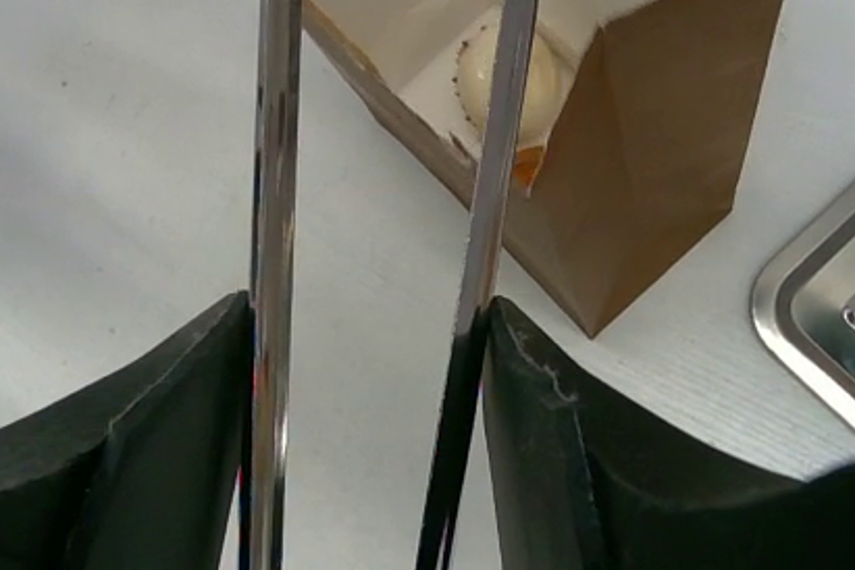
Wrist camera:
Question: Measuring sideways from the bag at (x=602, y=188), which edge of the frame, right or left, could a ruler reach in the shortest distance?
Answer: right

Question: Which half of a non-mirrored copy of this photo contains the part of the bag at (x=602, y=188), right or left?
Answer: right

